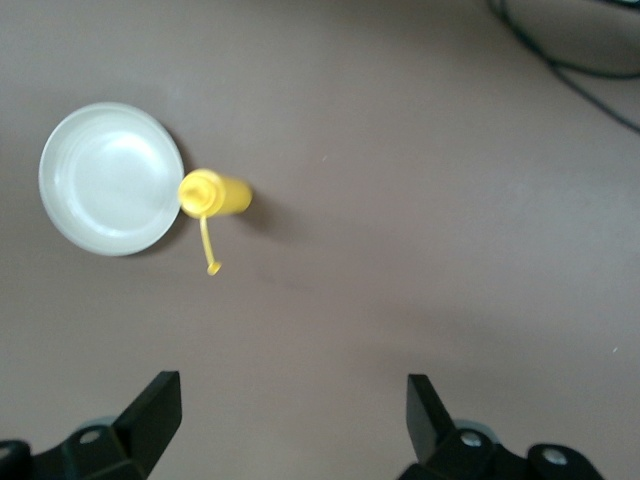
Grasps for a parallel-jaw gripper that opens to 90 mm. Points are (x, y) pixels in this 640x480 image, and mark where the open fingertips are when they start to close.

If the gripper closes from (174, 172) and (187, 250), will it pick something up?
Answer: No

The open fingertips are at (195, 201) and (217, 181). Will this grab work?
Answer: No

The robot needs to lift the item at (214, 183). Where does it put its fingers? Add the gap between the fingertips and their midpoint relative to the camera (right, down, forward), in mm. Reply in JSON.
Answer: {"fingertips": [[202, 165], [214, 244]], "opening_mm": 85, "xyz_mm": [-121, -38, 411]}

